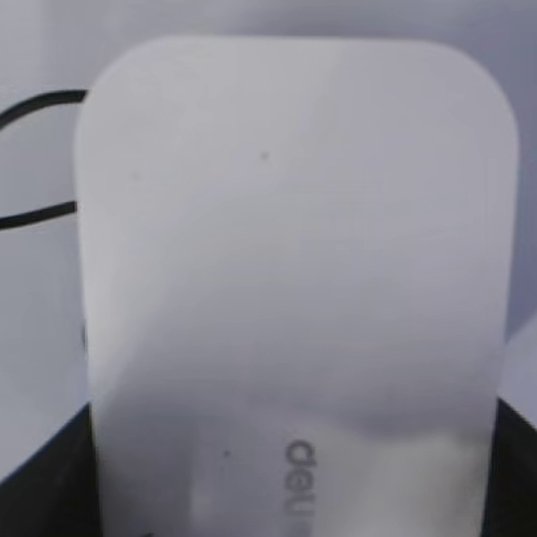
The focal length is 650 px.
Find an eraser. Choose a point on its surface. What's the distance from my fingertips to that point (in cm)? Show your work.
Where the fingertips would meet: pixel (294, 431), depth ~ 12.1 cm
Eraser: pixel (291, 266), depth ~ 9.1 cm
Ahead = object depth - fingertip depth = 9.1 - 12.1 = -3.0 cm
Right of the fingertips ~ 0.0 cm
Down from the fingertips ~ -2.9 cm
Total distance = sqrt(ahead**2 + right**2 + down**2) = sqrt((-3.0)**2 + 0.0**2 + (-2.9)**2) = 4.2 cm
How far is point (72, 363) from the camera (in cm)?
14.0
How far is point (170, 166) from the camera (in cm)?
8.8
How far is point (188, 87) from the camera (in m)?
0.086
